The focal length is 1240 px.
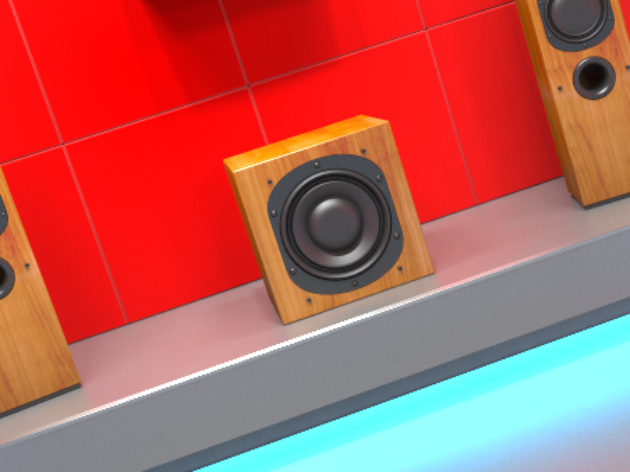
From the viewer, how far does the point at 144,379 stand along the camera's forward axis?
267 centimetres

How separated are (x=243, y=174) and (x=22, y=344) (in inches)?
23.9

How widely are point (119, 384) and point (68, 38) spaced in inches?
38.8

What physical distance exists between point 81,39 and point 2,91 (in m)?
0.24

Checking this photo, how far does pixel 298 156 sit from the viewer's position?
106 inches

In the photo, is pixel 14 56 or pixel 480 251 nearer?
pixel 480 251

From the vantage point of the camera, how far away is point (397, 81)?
10.9 ft

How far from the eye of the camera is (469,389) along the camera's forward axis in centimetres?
271

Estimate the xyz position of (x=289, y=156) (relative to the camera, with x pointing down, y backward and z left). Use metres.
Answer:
(-0.17, -2.69, 0.05)

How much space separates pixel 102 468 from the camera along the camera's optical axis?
2549 millimetres

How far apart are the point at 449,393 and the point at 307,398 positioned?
35 cm

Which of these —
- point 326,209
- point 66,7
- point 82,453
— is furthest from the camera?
point 66,7

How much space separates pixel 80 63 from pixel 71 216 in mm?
394

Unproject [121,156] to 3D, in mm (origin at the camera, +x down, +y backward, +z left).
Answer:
(-205, -3253, 498)

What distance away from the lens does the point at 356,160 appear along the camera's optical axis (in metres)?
2.71

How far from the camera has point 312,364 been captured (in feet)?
8.46

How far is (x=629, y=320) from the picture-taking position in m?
2.81

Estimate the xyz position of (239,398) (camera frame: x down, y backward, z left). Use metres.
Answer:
(0.34, -2.57, 0.16)

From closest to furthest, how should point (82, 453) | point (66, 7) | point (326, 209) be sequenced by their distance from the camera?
1. point (82, 453)
2. point (326, 209)
3. point (66, 7)

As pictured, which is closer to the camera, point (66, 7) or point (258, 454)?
point (258, 454)

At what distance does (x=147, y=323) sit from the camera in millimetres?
3246

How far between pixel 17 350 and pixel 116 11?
955 mm

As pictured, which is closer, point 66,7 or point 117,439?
point 117,439
